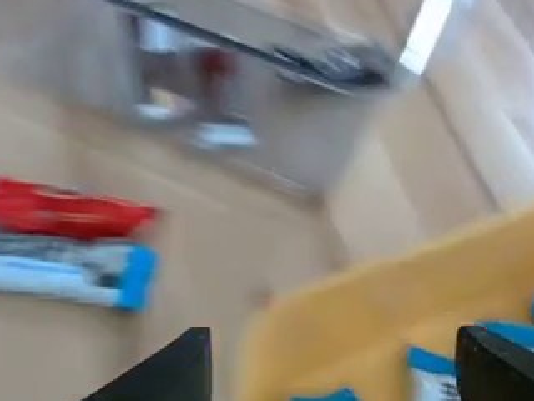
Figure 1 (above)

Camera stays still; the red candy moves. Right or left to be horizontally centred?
Right.

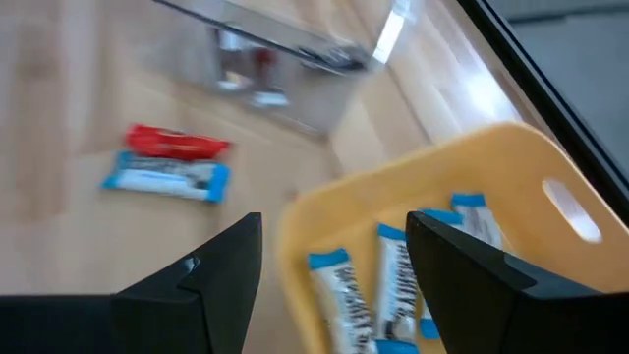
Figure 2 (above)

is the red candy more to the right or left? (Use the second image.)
Left.

